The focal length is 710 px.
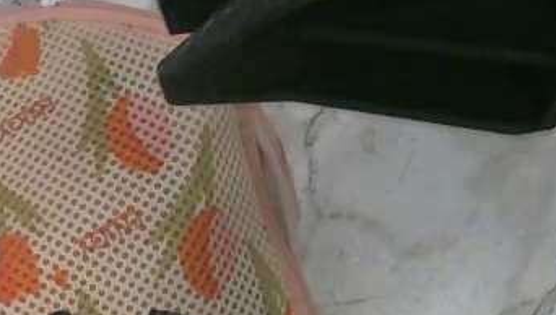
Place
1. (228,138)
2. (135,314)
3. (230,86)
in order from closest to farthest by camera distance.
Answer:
(230,86) < (135,314) < (228,138)

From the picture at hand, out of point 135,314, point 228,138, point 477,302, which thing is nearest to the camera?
point 135,314

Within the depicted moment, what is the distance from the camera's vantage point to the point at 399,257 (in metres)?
0.294

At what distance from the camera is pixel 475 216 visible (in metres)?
0.302

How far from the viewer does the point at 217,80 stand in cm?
15.5

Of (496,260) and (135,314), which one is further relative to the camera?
(496,260)

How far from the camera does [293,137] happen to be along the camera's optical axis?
11.66 inches

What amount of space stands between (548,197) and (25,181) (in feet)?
0.685

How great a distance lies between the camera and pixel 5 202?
0.712 ft

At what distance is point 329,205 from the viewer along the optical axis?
29.3 centimetres

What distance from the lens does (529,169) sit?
0.309 m

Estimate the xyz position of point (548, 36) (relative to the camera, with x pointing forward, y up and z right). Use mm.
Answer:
(138, 21, 46)

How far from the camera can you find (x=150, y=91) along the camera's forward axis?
22.7 cm

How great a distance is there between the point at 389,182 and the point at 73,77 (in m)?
0.136

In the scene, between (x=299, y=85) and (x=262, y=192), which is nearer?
(x=299, y=85)

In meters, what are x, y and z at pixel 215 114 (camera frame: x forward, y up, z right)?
(0.232, 0.014, -0.021)

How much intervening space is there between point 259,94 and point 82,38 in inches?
3.98

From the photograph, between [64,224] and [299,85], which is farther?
[64,224]

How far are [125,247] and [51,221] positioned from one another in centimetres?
2.6

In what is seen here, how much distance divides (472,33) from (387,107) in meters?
0.026

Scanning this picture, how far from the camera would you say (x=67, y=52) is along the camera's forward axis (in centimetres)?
23.4

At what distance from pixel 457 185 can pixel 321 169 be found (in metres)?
0.055

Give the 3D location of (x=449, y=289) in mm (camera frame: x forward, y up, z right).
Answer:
(295, -54, 67)
